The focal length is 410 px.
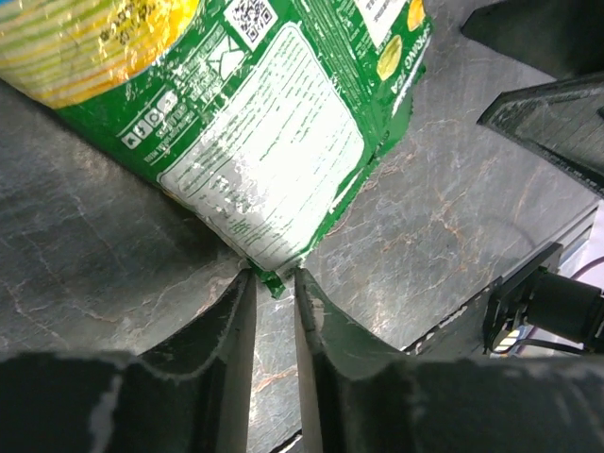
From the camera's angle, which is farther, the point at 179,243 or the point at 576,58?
the point at 576,58

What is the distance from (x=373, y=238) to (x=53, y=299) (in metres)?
0.15

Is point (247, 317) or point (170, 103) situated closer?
point (170, 103)

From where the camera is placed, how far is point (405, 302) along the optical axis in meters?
0.27

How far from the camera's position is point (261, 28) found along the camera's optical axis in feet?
0.33

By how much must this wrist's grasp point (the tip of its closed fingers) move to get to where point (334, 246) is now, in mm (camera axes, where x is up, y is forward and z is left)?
(9, 49, -26)

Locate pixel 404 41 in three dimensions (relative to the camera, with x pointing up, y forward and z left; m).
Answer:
(0.064, 0.143, -0.035)

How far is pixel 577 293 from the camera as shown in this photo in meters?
0.43

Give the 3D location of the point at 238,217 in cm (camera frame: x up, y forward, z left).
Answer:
(0.3, 11.7, 1.9)

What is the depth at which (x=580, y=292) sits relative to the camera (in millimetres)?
424

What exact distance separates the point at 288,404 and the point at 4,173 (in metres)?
0.17

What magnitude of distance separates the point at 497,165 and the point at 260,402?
0.25 metres

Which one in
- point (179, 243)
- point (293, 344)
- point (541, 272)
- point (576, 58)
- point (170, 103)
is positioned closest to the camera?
point (170, 103)

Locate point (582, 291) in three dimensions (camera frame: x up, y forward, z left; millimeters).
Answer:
(-66, 425, -284)

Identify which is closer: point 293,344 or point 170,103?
point 170,103

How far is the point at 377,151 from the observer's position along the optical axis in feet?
0.51

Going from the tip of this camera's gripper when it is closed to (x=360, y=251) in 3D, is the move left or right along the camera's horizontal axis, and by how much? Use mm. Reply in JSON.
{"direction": "right", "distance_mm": 41}

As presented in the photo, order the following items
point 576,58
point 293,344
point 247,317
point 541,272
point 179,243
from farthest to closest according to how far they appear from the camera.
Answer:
point 541,272
point 576,58
point 293,344
point 179,243
point 247,317

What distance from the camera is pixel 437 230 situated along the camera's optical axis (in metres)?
0.27

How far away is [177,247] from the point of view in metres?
0.14

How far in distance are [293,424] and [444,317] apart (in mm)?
167

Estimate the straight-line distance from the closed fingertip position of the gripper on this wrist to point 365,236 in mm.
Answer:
81

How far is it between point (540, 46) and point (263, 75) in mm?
189

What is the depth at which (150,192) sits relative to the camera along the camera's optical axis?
12.3 cm

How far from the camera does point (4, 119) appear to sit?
0.301 feet

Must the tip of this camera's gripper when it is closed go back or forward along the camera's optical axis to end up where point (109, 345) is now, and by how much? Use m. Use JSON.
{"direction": "back", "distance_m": 0.021}

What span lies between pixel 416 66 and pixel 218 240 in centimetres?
10.1
